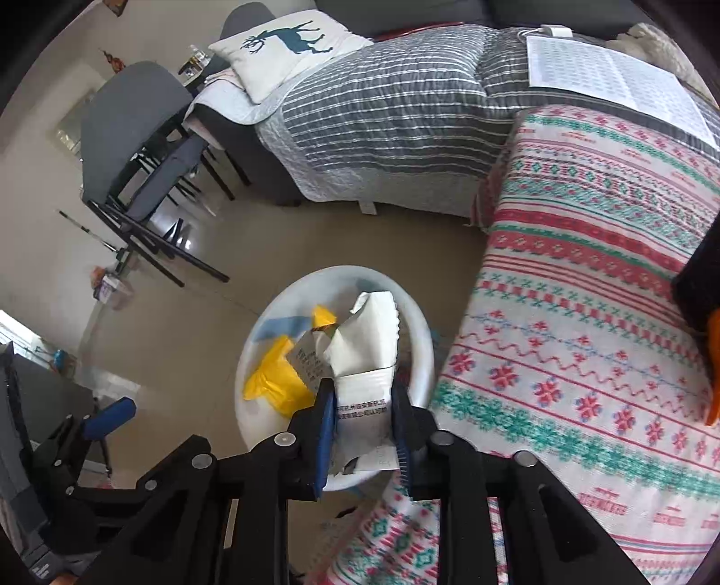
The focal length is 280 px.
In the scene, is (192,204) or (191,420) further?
(192,204)

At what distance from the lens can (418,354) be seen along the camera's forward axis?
0.564ft

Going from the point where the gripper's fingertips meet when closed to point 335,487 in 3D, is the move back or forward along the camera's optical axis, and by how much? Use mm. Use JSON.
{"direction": "forward", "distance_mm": 31}

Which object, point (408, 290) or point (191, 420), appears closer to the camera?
point (408, 290)

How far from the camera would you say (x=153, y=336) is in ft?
3.25

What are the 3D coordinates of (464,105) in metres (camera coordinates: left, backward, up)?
(-0.143, -0.285, 0.297)

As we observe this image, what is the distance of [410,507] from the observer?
130 millimetres

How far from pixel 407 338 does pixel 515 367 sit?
0.08 m

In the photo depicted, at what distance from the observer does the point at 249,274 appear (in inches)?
32.64

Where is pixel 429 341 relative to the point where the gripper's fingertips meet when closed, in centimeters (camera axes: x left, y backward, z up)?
(-4.3, -4.8, 2.1)

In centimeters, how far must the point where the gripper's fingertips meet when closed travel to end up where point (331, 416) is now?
3.5

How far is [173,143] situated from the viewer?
1.47 meters

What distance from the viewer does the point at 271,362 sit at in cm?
23.9

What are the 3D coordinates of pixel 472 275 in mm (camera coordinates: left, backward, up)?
(-215, -509, 81)

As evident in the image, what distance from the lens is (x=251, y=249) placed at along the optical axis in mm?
892

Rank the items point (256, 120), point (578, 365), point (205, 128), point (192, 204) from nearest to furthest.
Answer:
1. point (578, 365)
2. point (256, 120)
3. point (205, 128)
4. point (192, 204)

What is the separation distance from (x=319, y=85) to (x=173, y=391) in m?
0.98

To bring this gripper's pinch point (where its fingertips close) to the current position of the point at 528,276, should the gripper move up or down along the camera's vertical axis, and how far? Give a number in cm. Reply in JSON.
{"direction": "up", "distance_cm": 6.3}

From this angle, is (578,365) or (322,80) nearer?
(578,365)

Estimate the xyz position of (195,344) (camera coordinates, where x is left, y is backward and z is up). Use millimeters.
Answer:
(559, -810, -93)

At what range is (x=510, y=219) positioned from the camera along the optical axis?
183 millimetres

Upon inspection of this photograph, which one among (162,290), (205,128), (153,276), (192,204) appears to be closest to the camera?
(205,128)

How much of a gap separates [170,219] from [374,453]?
229.9 centimetres

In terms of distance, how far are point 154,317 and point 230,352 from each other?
2.345 ft

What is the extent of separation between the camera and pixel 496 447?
0.408 ft

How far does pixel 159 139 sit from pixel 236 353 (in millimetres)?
2049

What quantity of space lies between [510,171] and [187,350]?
989 mm
